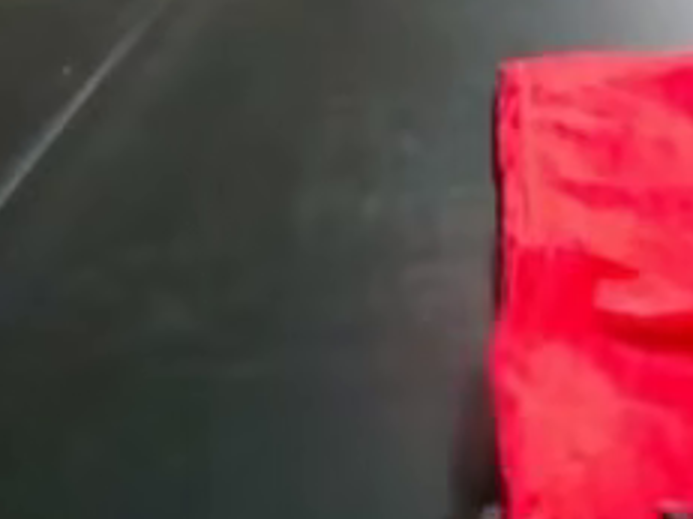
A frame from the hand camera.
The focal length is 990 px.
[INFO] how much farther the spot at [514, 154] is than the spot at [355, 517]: 5 in.
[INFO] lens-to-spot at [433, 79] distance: 20 in.
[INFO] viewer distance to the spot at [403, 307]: 14 in.
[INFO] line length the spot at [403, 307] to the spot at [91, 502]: 5 in.
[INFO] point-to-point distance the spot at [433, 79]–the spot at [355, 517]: 11 in.
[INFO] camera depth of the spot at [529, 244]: 13 in.
